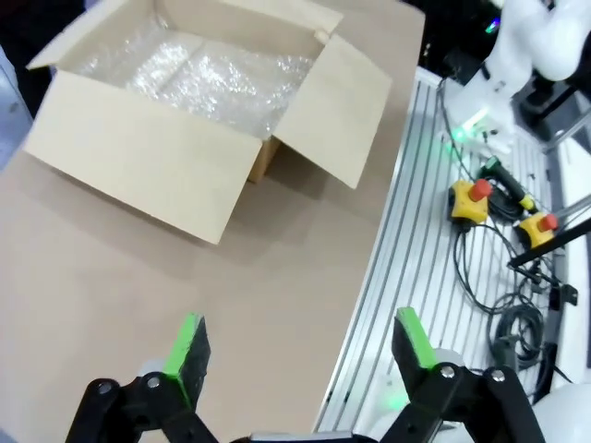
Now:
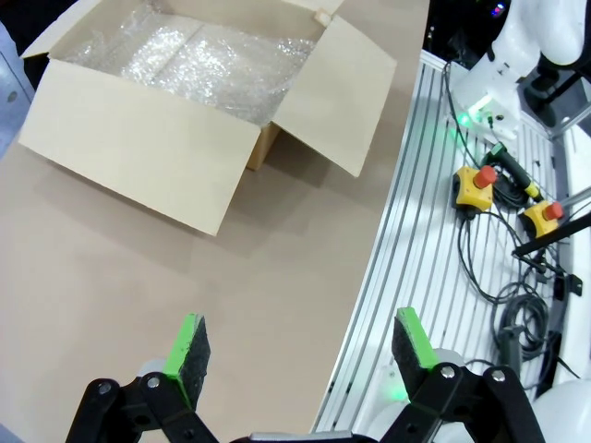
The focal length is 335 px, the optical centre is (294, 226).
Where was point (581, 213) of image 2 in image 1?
[575, 222]
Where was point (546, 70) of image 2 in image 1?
[541, 85]
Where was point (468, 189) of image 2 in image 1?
[463, 202]
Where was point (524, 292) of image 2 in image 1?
[519, 302]
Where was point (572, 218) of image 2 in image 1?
[566, 227]
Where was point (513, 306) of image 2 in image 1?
[509, 317]
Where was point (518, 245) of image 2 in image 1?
[513, 256]
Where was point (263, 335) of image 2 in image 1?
[263, 342]
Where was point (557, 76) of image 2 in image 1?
[551, 90]
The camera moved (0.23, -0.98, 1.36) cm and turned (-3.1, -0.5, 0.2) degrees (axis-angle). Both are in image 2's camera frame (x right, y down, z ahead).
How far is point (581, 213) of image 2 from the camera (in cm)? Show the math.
In image 1: (575, 222)
Lens distortion: too large to triangulate
Depth ~ 70.8 cm
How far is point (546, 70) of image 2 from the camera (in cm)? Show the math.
In image 1: (541, 85)
Lens distortion: too large to triangulate
Depth ~ 181.9 cm
